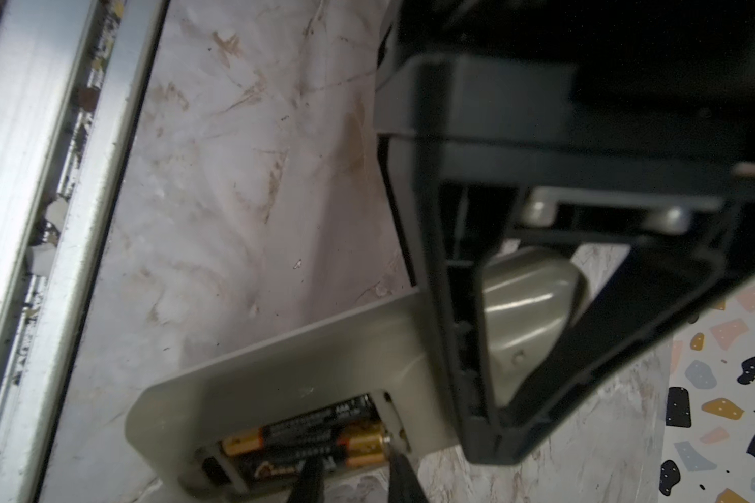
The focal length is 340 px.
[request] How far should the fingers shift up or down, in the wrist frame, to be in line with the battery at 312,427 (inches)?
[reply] 0.5 up
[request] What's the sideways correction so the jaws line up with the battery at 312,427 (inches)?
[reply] 0.4 to the left
